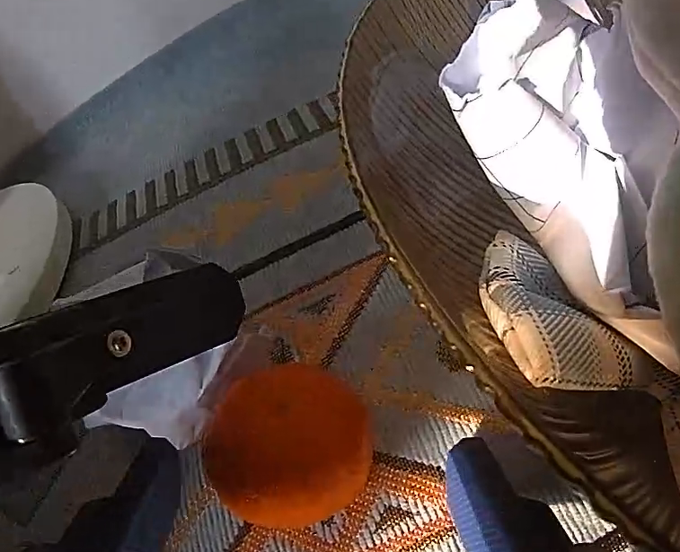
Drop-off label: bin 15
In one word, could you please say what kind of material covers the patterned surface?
Fabric
What depth does the camera see the orange ball at <289, 448> at?
~11.3 cm.
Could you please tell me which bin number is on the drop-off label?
The drop-off label says bin 15.
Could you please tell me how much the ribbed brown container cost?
I'm sorry, but I can't tell its price from the photo.
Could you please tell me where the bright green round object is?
The round object near the gripper's fingers is orange, not green.
